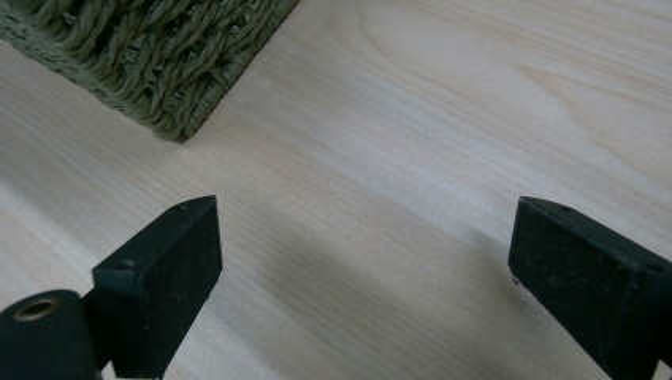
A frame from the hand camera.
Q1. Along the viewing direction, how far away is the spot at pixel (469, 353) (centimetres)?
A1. 10.0 centimetres

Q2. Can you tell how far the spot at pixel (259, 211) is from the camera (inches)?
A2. 4.7 inches

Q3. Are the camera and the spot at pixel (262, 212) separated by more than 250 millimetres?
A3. no

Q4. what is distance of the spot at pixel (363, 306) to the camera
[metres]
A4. 0.107 metres

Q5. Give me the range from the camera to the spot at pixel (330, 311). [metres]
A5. 0.108 metres

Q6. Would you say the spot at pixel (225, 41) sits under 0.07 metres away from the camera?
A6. no

